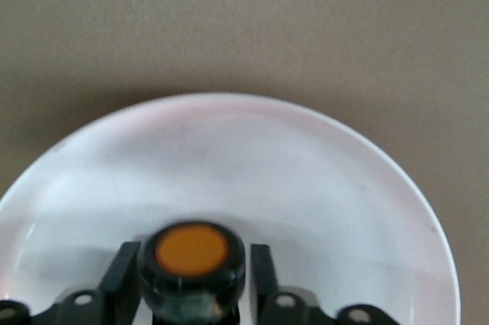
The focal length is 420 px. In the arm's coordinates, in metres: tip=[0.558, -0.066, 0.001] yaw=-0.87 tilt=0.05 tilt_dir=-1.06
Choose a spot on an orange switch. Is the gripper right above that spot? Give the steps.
Orange switch: pixel (191, 251)
Going straight down, the gripper lands at: (197, 268)
Gap right in the picture ≈ -0.001 m
Gap up in the picture ≈ 0.017 m
Picture right, in the arm's axes = (cos(yaw), sin(yaw)) = (cos(-0.87), sin(-0.87)) = (0.645, -0.764)
Picture up, in the arm's axes = (-sin(yaw), cos(yaw)) = (0.764, 0.645)
Move = gap right * picture right + gap up * picture up = -0.001 * (0.645, -0.764) + 0.017 * (0.764, 0.645) = (0.012, 0.012) m
New position = tip + move = (0.558, -0.066) + (0.012, 0.012) = (0.570, -0.054) m
Distance to move = sqrt(0.012^2 + 0.012^2) = 0.017 m
Lined up (within 0.02 m)? 0.017 < 0.02, so yes
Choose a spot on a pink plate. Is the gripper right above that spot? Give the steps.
Pink plate: pixel (308, 170)
Going straight down, the gripper lands at: (197, 268)
Gap right in the picture ≈ 0.044 m
Gap up in the picture ≈ 0.039 m
Picture right, in the arm's axes = (cos(yaw), sin(yaw)) = (cos(-0.87), sin(-0.87)) = (0.645, -0.764)
Picture up, in the arm's axes = (-sin(yaw), cos(yaw)) = (0.764, 0.645)
Move = gap right * picture right + gap up * picture up = 0.044 * (0.645, -0.764) + 0.039 * (0.764, 0.645) = (0.058, -0.008) m
New position = tip + move = (0.558, -0.066) + (0.058, -0.008) = (0.616, -0.074) m
Distance to move = sqrt(0.058^2 + (-0.008)^2) = 0.059 m
Lined up (within 0.02 m)? 0.059 >= 0.02, so no
